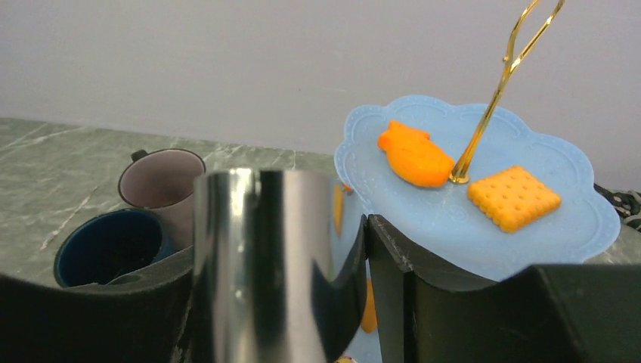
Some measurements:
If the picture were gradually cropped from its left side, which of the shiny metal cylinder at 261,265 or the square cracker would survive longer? The square cracker.
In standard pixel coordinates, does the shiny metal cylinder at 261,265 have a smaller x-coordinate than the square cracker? Yes.
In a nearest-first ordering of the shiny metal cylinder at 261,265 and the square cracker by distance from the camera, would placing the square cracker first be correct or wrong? Wrong.
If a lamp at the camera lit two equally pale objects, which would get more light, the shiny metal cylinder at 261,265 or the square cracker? The shiny metal cylinder.
